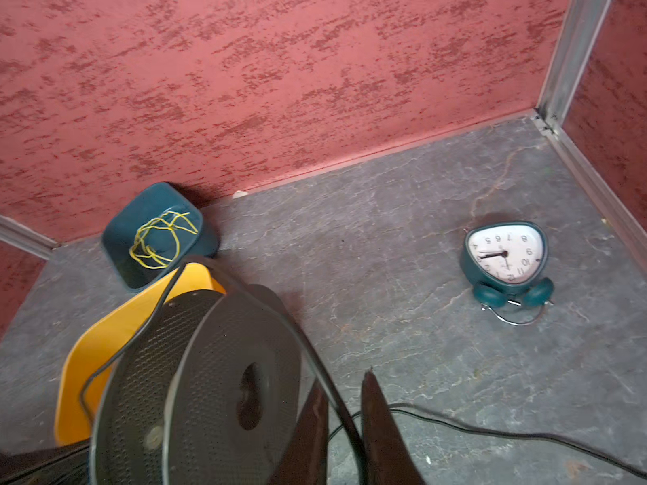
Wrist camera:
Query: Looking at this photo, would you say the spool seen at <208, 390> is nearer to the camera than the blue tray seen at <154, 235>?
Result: yes
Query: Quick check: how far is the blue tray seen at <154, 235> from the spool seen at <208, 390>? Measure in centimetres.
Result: 47.8
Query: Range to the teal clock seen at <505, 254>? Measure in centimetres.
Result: 30.0
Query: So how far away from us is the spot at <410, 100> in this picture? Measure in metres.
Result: 0.458
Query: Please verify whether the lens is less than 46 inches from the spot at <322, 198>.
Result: yes
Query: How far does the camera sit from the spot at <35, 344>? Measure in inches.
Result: 22.9
